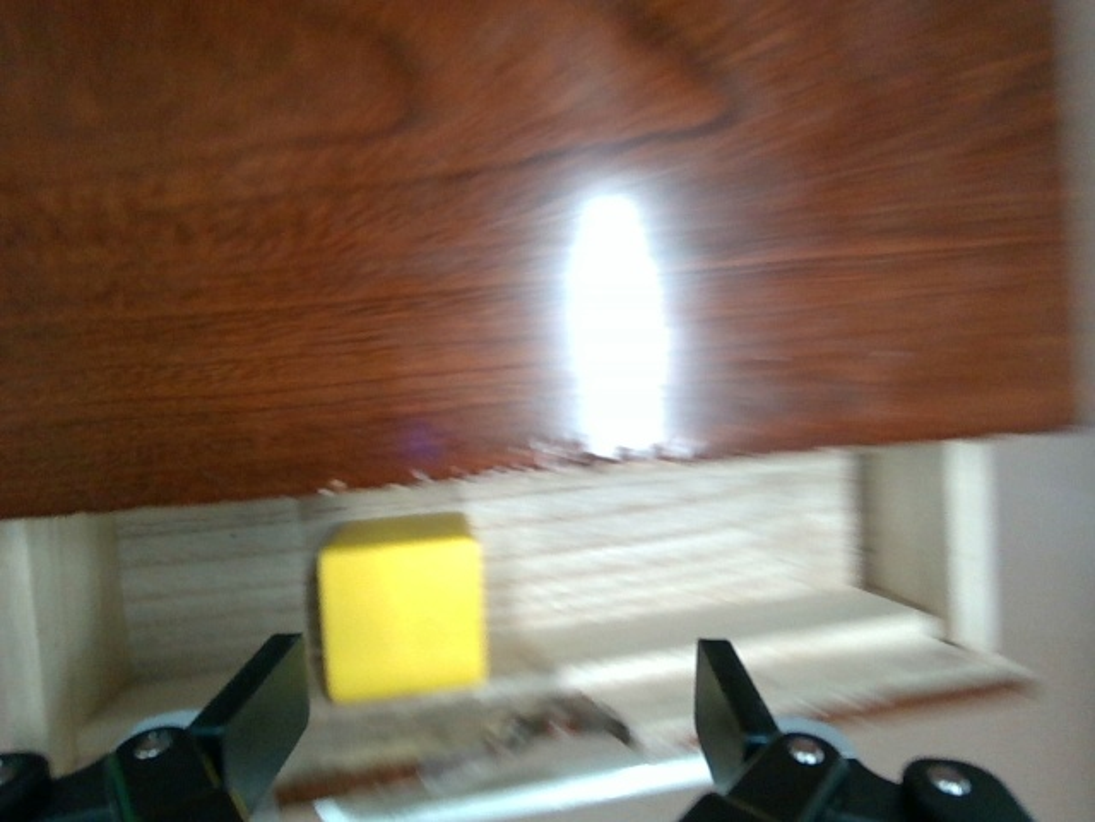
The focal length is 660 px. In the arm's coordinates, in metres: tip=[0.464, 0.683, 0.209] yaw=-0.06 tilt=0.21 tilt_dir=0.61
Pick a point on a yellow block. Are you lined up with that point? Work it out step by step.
Yellow block: at (401, 581)
Spot straight below the gripper: (481, 569)
Error right in the picture ≈ -0.028 m
Error up in the picture ≈ 0.008 m
Picture right, in the arm's axes = (cos(yaw), sin(yaw)) = (cos(-0.06), sin(-0.06)) = (0.998, -0.060)
Picture up, in the arm's axes = (-sin(yaw), cos(yaw)) = (0.060, 0.998)
Move = error right × picture right + error up × picture up = -0.028 × (0.998, -0.060) + 0.008 × (0.060, 0.998) = (-0.027, 0.010) m
New position = tip + move = (0.464, 0.683) + (-0.027, 0.010) = (0.437, 0.693) m
Length of the move = √((-0.027)² + 0.010²) = 0.029 m
Lined up (within 0.02 m)? 0.029 ≥ 0.02, so no
